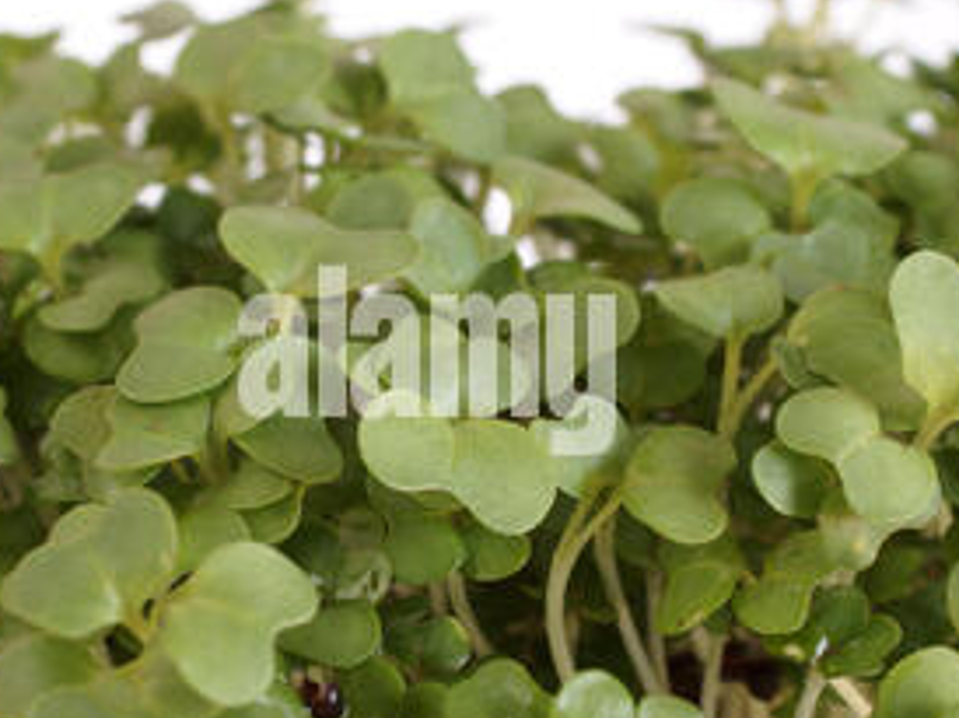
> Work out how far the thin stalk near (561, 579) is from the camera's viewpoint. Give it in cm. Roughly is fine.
roughly 20 centimeters
